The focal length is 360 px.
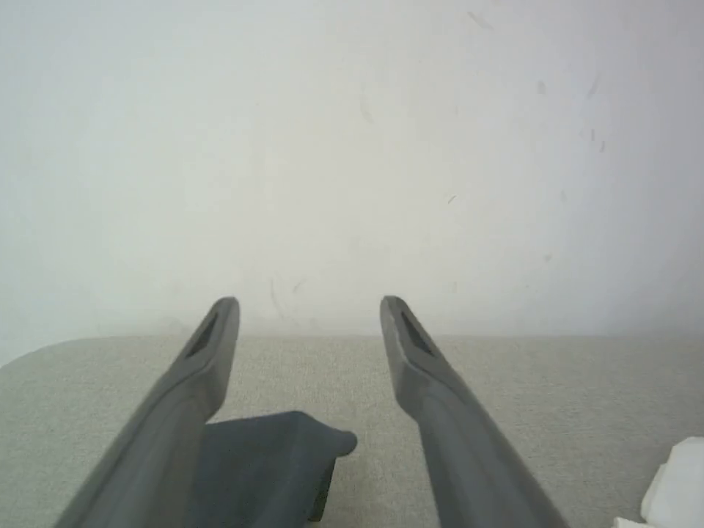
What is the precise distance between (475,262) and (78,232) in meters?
0.541

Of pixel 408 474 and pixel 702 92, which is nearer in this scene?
pixel 408 474

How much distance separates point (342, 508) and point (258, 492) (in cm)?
5.2

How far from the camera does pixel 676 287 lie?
568 mm

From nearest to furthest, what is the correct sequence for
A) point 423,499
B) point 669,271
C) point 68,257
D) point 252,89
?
point 423,499
point 252,89
point 68,257
point 669,271

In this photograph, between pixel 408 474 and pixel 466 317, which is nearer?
pixel 408 474

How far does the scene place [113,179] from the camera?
0.419m

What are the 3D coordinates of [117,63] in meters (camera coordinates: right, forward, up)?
(-0.256, 0.363, 0.220)

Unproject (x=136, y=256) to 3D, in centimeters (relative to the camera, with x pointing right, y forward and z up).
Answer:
(-29.6, 47.1, 1.0)

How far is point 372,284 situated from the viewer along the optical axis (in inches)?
20.58

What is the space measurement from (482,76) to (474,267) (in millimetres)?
245

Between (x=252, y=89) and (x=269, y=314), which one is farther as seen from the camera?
(x=269, y=314)

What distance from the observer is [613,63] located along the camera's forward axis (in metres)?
0.411

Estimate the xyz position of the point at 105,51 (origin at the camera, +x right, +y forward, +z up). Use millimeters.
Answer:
(-266, 357, 231)

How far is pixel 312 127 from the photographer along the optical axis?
0.415 metres

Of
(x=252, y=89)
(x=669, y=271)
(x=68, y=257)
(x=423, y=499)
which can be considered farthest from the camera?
(x=669, y=271)

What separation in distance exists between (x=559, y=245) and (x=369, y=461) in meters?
0.415

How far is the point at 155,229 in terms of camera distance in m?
0.456

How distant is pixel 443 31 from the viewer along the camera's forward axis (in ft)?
1.250

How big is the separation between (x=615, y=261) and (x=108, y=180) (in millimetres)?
694

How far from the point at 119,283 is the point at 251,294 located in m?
0.190

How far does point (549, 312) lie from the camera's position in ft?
1.868

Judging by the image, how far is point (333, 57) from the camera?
38.3cm
